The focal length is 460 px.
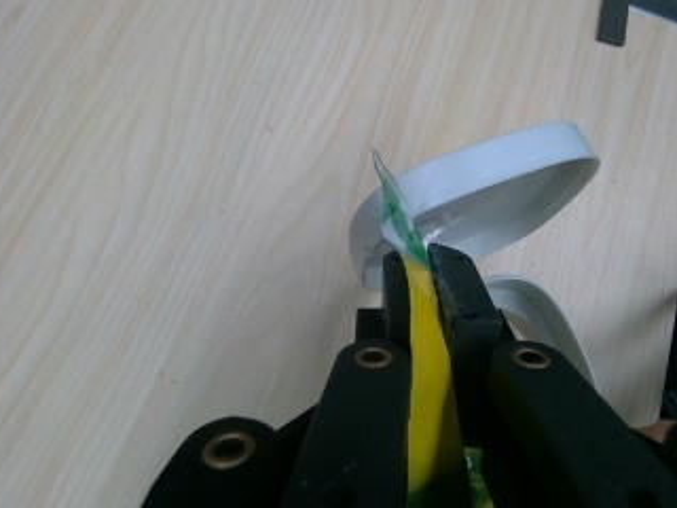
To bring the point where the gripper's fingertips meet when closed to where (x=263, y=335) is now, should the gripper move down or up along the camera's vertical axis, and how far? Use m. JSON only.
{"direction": "down", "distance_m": 0.041}

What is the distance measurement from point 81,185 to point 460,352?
0.295 metres

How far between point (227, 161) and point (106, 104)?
0.090 meters

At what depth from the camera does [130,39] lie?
1.088 feet

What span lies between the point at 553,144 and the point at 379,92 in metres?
0.226

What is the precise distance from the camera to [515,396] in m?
0.062

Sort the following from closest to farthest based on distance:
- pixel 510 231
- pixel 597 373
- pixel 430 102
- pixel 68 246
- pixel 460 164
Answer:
pixel 460 164 < pixel 510 231 < pixel 597 373 < pixel 68 246 < pixel 430 102

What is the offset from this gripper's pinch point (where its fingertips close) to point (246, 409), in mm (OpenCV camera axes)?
(-72, 81, 154)

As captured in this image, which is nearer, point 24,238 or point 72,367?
point 72,367

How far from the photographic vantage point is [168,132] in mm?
313

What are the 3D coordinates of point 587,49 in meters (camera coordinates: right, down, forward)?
(0.187, -0.154, 0.327)

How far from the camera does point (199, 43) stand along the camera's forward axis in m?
0.330

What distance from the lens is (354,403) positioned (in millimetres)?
62

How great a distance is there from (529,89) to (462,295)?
0.947ft

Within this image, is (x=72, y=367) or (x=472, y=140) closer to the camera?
(x=72, y=367)

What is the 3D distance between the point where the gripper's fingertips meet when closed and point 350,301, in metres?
0.171

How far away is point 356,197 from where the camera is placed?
0.299m

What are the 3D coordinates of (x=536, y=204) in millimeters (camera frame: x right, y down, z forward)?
(70, -17, 155)

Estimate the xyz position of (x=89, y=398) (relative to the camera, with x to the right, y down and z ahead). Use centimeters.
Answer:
(-13.8, 8.1, 26.9)

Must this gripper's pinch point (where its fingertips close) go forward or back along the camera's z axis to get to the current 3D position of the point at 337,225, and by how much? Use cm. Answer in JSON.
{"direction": "forward", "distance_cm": 18.2}

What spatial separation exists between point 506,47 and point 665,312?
0.707 feet

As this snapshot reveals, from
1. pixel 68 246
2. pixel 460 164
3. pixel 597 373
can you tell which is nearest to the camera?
pixel 460 164

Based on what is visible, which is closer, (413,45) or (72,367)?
(72,367)

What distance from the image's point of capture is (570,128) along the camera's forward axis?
0.380 ft

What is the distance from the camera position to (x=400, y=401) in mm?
61

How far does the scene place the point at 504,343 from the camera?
0.074 metres

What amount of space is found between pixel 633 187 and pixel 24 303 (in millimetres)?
393
